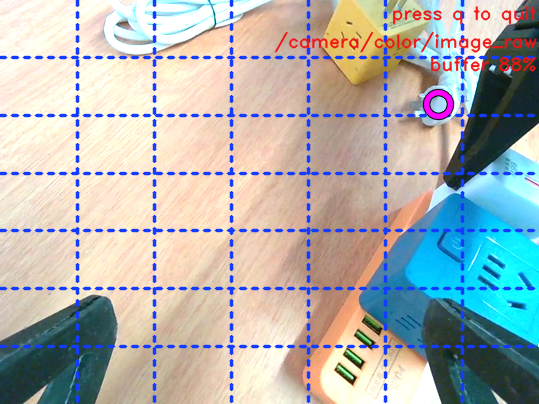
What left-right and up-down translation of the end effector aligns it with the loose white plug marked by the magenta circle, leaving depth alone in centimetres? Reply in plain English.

The planar move that aligns the end effector with the loose white plug marked by the magenta circle is 14 cm right and 2 cm up.

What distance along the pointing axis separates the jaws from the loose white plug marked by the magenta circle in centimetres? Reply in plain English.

The loose white plug marked by the magenta circle lies ahead of the gripper tips, along the gripper axis, by 22 cm.

